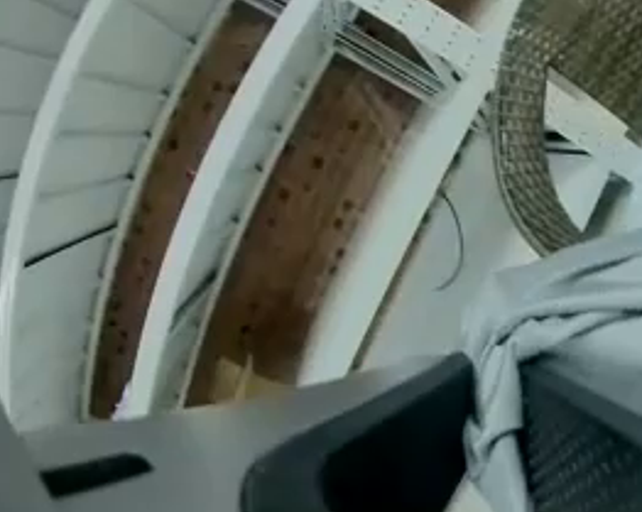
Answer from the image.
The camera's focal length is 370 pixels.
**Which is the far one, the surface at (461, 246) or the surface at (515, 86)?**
The more distant is the surface at (461, 246).

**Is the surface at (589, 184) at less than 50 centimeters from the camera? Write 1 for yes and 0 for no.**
0

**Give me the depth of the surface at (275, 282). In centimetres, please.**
Around 158.5 centimeters.

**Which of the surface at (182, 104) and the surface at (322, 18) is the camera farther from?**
The surface at (182, 104), by depth.

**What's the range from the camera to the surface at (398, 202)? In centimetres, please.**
Estimated at 91.8 centimeters.

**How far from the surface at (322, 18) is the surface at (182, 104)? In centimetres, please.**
Approximately 77.7 centimeters.

